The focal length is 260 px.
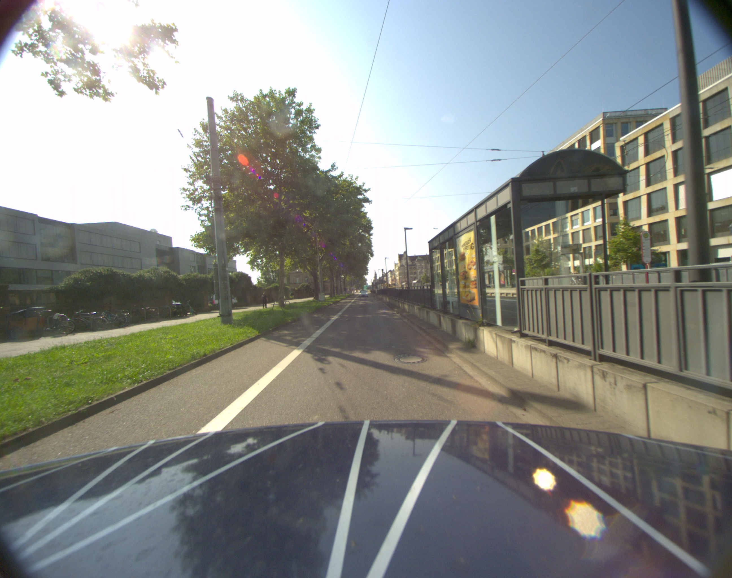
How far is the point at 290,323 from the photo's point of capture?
12.8 metres

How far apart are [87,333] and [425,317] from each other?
1621 cm

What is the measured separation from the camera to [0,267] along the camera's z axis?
35338 mm

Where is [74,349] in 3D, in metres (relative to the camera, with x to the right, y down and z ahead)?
(-9.17, 1.80, 8.04)

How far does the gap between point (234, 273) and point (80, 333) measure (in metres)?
21.3

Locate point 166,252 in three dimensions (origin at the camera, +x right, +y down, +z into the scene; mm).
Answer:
(-54690, -10733, 69884)

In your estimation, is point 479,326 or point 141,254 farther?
point 141,254

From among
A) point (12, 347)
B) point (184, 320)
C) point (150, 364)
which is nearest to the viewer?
point (150, 364)

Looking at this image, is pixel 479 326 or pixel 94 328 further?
pixel 94 328

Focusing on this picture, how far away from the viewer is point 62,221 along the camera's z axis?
43775 millimetres

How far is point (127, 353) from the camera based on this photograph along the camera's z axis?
696cm

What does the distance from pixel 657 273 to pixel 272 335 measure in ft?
71.7

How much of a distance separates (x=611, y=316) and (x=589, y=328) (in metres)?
0.27

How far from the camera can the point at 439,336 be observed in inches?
301

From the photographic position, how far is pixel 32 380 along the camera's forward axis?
17.1 feet

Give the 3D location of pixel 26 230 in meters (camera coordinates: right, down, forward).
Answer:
(-51.07, -9.24, 38.46)

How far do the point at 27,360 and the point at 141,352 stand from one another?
2914 millimetres

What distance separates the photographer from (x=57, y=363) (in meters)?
6.40

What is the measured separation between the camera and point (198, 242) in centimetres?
1560

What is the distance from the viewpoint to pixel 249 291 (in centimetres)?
3461

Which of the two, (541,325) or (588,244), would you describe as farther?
(588,244)

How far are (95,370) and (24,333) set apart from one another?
33.2 ft

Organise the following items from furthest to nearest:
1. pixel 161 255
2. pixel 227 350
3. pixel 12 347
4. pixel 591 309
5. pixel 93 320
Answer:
pixel 161 255 → pixel 93 320 → pixel 12 347 → pixel 227 350 → pixel 591 309
